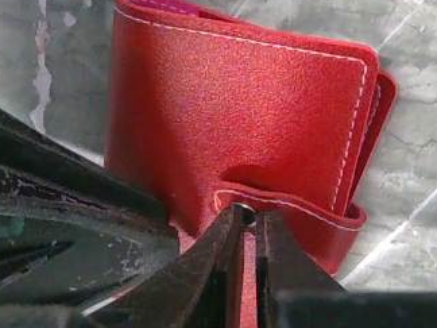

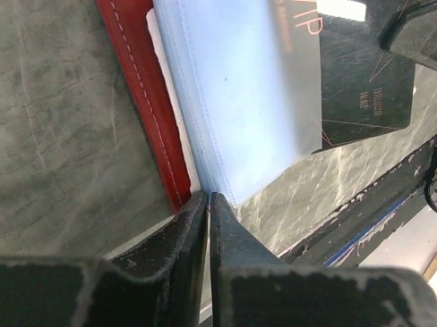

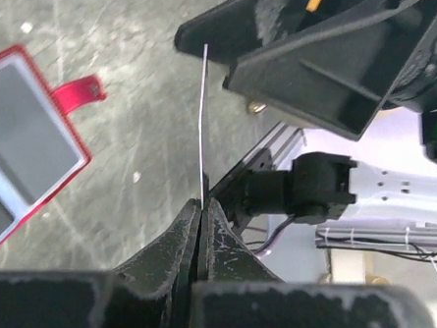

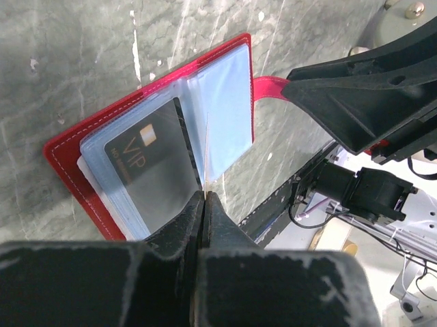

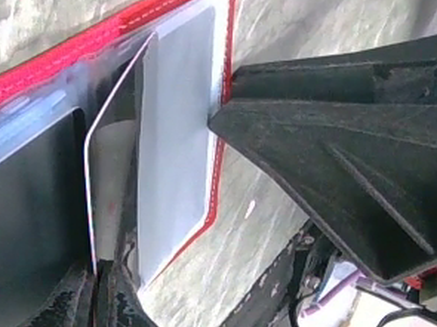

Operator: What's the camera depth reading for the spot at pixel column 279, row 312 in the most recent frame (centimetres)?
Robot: Its depth is about 42.9 centimetres.
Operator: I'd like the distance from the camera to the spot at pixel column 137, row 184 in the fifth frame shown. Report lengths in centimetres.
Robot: It's about 16.3 centimetres away.
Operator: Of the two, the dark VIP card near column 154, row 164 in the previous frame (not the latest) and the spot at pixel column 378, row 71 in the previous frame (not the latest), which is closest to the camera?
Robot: I'd say the dark VIP card near column 154, row 164 in the previous frame (not the latest).
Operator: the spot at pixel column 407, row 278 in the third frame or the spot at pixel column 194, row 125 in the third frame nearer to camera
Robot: Looks like the spot at pixel column 194, row 125 in the third frame.
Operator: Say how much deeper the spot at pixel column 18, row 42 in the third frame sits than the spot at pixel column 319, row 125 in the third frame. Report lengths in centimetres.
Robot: The gap is 9.0 centimetres.
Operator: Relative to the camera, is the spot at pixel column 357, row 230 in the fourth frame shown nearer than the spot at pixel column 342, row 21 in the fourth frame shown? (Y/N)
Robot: N
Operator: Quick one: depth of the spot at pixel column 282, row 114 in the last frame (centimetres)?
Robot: Somewhere near 18.5 centimetres.
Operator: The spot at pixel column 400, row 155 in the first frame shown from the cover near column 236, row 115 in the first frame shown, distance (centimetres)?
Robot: Just about 4.9 centimetres.
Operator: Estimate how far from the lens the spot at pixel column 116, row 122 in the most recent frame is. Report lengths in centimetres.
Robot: Its depth is about 14.2 centimetres.
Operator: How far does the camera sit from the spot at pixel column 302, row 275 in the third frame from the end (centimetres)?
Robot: Roughly 77.2 centimetres from the viewpoint.
